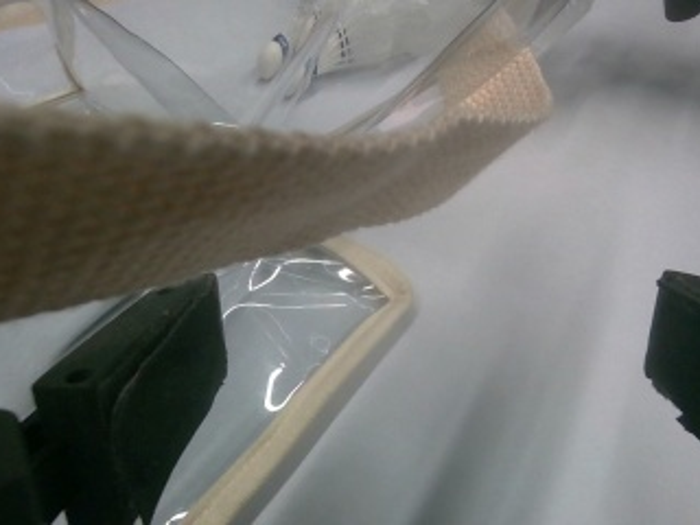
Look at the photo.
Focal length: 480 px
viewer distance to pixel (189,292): 8.2 cm
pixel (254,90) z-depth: 30.1 cm
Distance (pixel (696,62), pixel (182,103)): 38.4 cm
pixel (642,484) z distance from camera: 14.6 cm
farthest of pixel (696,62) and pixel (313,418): Pixel (696,62)
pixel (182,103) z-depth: 28.9 cm
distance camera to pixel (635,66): 34.3 cm
